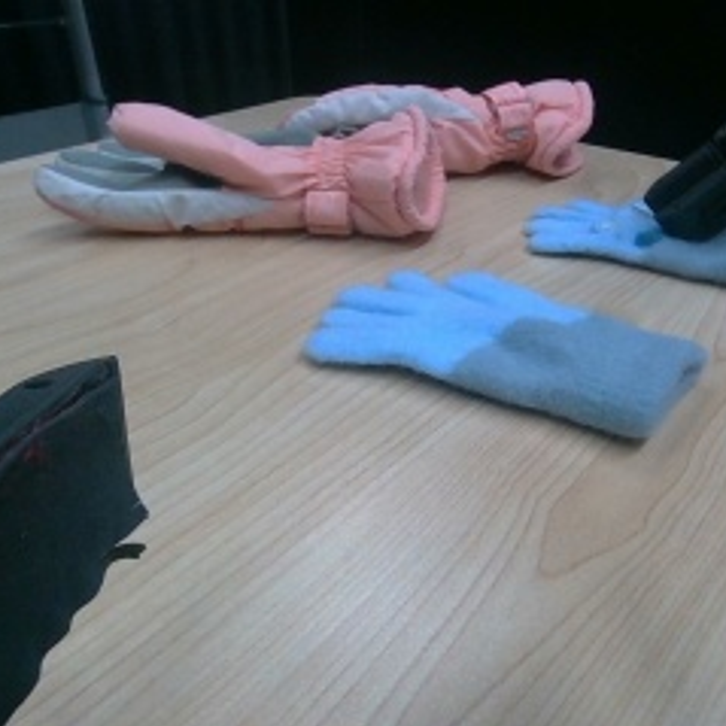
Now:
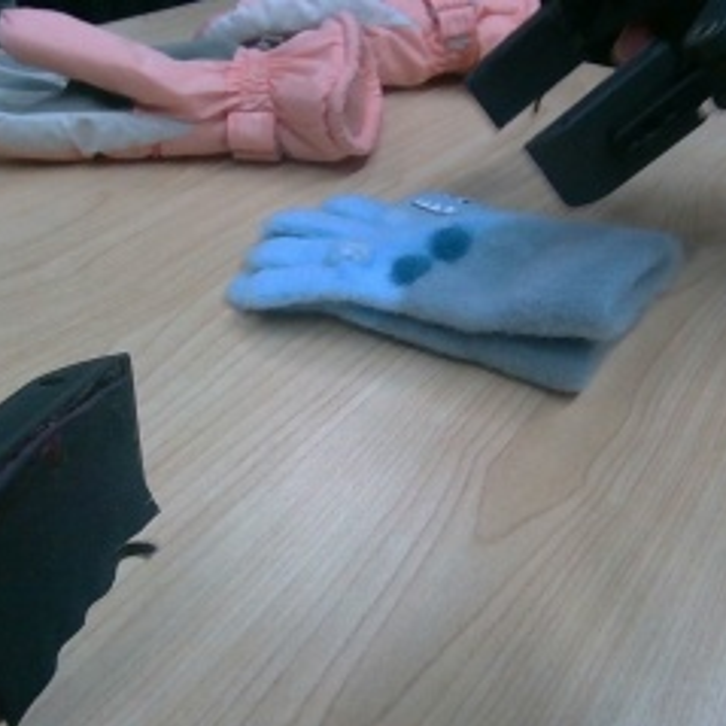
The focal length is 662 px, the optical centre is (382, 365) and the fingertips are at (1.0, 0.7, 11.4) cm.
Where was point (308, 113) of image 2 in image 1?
[379, 192]
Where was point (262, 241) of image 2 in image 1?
[337, 301]
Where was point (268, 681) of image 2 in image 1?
[342, 691]
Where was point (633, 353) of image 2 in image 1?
[694, 408]
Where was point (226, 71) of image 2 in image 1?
[305, 155]
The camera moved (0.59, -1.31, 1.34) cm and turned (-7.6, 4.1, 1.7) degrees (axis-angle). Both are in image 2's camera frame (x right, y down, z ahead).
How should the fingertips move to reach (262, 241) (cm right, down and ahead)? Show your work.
In image 1: (337, 301)
Lens distortion: small
Without the rotation = (337, 301) rotated by (7.6, -4.1, -1.7) degrees = (284, 212)
Shift in y = 212 - 241 = -29 px
Pixels from centre = 212 - 365 = -153 px
Depth = (focal length * move down - pixels from centre * move ahead) / shift = (662 * (-1.31) - (-153) * 1.34) / (-29) = (-867.22 - (-205.02)) / (-29) = -662.2 / (-29) = 22.8 cm
Right of the camera = (x - centre x) * depth / focal length = (262 - 382) * 22.8 / 662 = -4.1 cm
Down from the camera = (y - centre y) * depth / focal length = (241 - 365) * 22.8 / 662 = -4.3 cm
From the fingertips = (right, down, depth) - fingertips = (-4.1, -4.3, 22.8) - (1.0, 0.7, 11.4) = (-5.1, -5.0, 11.4) cm
If I closed now, would that point be between the fingertips? no
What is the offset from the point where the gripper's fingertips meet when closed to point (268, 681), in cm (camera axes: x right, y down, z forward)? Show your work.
In image 1: (342, 691)
Lens distortion: small
Without the rotation = (342, 691) rotated by (7.6, -4.1, -1.7) degrees = (306, 591)
Shift in y = 591 - 681 = -90 px
Pixels from centre = 591 - 365 = 226 px
Depth = (focal length * move down - pixels from centre * move ahead) / shift = (662 * (-1.31) - 226 * 1.34) / (-90) = (-867.22 - 302.84) / (-90) = -1170.06 / (-90) = 13.0 cm
Right of the camera = (x - centre x) * depth / focal length = (268 - 382) * 13.0 / 662 = -2.2 cm
Down from the camera = (y - centre y) * depth / focal length = (681 - 365) * 13.0 / 662 = 6.2 cm
From the fingertips = (right, down, depth) - fingertips = (-2.2, 6.2, 13.0) - (1.0, 0.7, 11.4) = (-3.2, 5.5, 1.6) cm
If I closed now, would that point be between the fingertips? no
